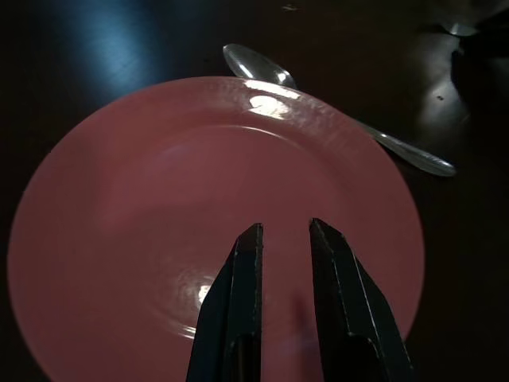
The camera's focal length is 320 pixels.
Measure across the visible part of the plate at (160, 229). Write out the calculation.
Physical span ≈ 20.9 cm
Edges: (12, 229), (421, 229)
Apparent span = 421 - 12 = 409 px
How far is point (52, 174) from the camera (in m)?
0.17
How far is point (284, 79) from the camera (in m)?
0.26
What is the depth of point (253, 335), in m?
0.06
